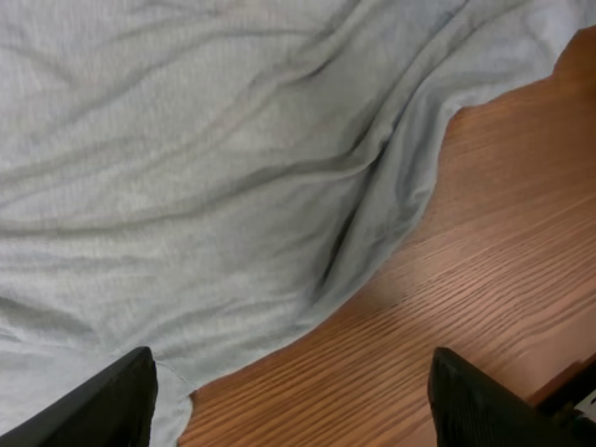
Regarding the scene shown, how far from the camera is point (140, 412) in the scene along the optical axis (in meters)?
0.086

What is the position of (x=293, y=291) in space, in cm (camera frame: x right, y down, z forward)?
(-0.3, 5.0, 29.8)

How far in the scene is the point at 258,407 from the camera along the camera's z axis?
0.302m

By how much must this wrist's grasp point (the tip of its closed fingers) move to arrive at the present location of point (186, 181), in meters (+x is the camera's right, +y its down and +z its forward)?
(-0.068, -0.060, 0.155)

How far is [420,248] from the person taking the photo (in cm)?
34.6

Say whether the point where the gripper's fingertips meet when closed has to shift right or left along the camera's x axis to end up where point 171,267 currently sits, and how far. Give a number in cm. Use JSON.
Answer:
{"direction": "left", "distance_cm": 7.9}

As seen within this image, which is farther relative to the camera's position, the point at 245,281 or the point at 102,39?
the point at 245,281

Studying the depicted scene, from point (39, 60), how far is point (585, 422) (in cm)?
59.5

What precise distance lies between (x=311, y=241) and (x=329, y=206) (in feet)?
0.095

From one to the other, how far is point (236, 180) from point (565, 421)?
459 millimetres

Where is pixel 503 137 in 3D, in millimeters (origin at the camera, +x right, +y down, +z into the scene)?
(187, -78, 365)

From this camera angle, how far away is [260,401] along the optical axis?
302 mm

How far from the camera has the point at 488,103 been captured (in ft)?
1.148

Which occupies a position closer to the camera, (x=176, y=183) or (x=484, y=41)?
(x=176, y=183)

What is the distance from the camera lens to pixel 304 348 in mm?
311

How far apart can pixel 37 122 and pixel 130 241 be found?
8.1cm

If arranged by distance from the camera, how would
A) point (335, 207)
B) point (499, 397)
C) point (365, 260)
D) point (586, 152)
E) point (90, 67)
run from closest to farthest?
point (499, 397), point (90, 67), point (335, 207), point (365, 260), point (586, 152)

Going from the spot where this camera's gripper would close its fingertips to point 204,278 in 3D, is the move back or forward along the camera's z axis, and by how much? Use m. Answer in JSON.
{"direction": "forward", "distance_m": 0.170}

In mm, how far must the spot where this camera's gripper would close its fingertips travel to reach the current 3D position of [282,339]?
213

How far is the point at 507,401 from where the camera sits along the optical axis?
6.7 centimetres

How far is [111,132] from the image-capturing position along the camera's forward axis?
0.227 metres

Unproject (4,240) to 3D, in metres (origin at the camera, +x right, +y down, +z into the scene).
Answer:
(-0.158, 0.009, 0.214)

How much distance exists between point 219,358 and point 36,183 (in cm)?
15.9

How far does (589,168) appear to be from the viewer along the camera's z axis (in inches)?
16.97

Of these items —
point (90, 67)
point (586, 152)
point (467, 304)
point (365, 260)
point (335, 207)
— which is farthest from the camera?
point (586, 152)

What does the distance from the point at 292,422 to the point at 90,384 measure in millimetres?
279

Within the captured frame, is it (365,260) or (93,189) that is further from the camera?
(365,260)
